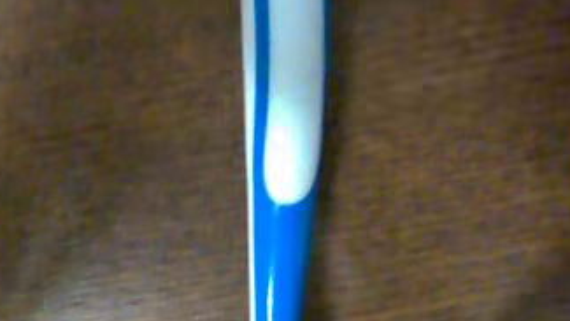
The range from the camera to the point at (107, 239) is 8.6 cm.
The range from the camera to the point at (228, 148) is 8.4 cm.
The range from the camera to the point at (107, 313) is 8.9 cm.
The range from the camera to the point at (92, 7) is 7.6 cm.
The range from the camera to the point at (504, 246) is 9.4 cm.
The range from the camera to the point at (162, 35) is 7.8 cm.
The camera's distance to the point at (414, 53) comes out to 8.4 cm.
